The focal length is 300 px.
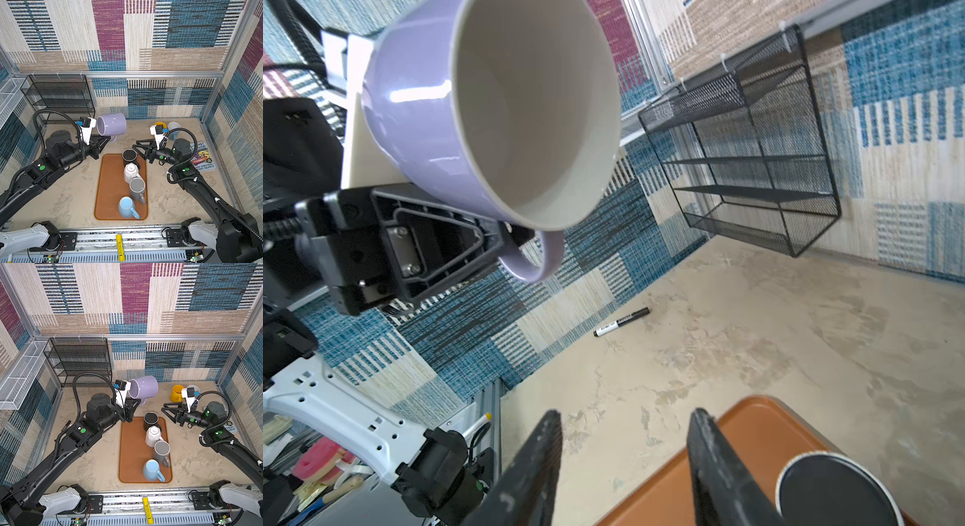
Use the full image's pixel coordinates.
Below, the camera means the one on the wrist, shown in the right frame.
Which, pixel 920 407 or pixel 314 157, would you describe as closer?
pixel 314 157

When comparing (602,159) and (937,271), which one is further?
(937,271)

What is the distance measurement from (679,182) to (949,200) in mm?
558

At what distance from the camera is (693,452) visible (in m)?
0.088

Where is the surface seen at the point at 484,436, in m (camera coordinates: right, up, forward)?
(-0.266, -0.337, 0.632)

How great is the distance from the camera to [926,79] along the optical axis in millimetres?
348

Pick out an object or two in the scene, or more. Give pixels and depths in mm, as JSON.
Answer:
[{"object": "marker", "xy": [622, 323], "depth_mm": 714}]

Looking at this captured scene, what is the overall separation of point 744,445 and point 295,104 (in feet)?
1.689

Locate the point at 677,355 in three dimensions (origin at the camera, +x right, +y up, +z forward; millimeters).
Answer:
(121, -162, 553)

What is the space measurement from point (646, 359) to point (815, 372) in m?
0.284

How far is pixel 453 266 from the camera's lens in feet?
0.582

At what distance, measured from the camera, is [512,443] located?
0.584m

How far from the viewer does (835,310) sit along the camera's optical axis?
0.465 metres

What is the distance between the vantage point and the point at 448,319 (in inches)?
28.70

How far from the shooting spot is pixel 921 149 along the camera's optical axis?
387mm

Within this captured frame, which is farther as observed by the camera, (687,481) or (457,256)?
(687,481)

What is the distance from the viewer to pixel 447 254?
7.27 inches

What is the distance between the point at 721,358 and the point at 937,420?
0.838 feet
